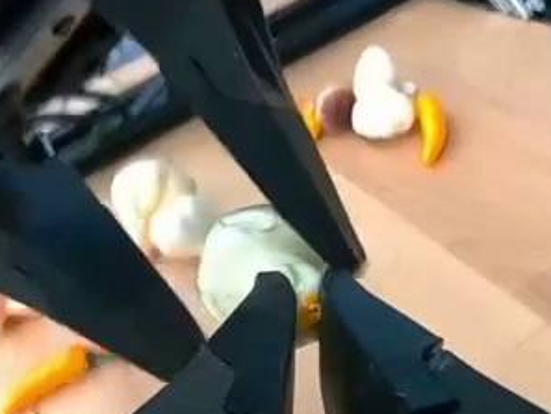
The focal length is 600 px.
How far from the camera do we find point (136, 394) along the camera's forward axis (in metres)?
0.269

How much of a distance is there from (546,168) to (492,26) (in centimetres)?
16.5

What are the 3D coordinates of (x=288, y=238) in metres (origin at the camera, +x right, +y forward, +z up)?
(0.002, 0.118, -0.006)

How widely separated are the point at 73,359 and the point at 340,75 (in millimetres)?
270

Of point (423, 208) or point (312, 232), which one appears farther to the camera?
point (423, 208)

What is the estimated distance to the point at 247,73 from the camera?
108 mm

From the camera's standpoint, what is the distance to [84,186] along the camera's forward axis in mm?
158

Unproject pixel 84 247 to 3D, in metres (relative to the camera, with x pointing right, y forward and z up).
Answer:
(-0.043, 0.135, -0.009)

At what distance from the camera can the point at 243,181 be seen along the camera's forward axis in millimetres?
373

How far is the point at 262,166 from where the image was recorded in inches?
4.38

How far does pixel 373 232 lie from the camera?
0.303m

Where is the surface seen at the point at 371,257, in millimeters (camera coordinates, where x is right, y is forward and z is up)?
(46, 291, -24)

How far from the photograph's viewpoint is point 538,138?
12.63 inches

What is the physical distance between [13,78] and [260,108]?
0.190ft

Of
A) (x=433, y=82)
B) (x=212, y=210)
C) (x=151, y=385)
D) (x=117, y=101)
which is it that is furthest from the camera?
(x=117, y=101)

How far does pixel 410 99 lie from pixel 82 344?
0.230 m

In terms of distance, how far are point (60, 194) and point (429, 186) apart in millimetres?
217

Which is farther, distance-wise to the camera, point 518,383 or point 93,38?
point 518,383

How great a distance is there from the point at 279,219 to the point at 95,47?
0.060 meters

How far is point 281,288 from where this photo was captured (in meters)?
0.096

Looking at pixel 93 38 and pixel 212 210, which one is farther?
pixel 212 210

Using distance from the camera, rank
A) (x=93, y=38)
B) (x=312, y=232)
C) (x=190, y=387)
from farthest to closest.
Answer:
(x=93, y=38)
(x=312, y=232)
(x=190, y=387)

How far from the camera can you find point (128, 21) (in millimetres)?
104
